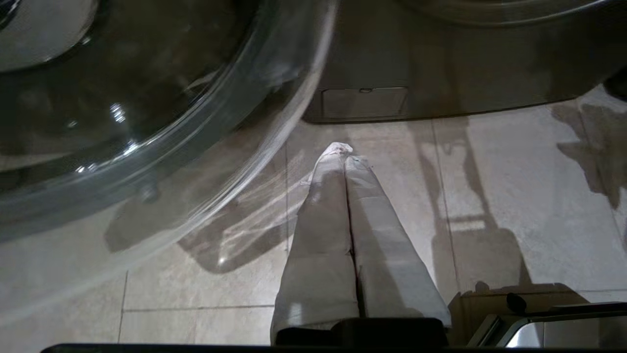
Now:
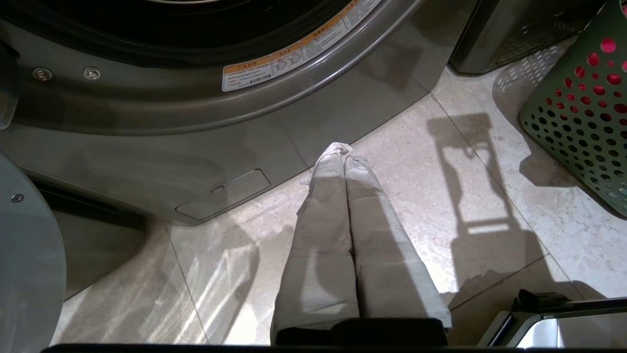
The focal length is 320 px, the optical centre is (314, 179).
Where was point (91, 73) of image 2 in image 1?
out of view
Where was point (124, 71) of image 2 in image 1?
out of view
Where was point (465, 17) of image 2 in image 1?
out of view
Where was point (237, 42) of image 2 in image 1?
out of view
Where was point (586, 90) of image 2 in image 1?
out of view
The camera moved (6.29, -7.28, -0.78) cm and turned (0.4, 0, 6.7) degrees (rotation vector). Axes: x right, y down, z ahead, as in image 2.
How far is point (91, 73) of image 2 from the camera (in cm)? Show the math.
Match in image 1: out of view, so can't triangulate
Depth ≈ 30.1 cm
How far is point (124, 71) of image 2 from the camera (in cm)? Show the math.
Match in image 1: out of view, so can't triangulate
Depth ≈ 31.9 cm
